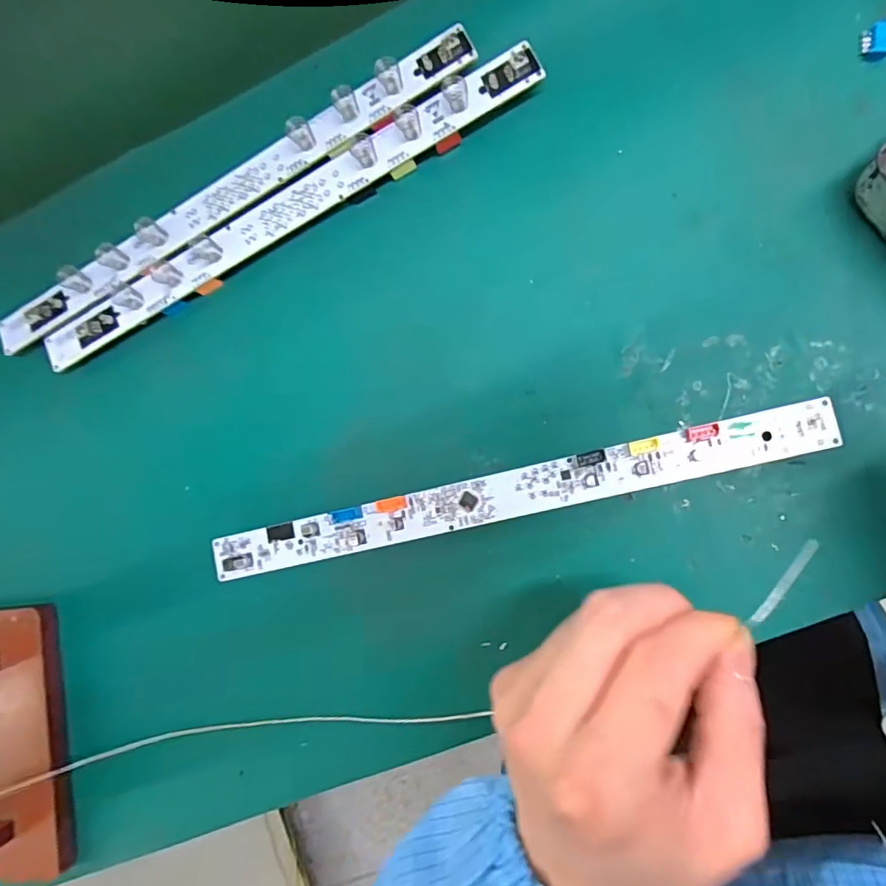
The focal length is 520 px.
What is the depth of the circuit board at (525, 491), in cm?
24.2
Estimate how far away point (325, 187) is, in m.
0.251
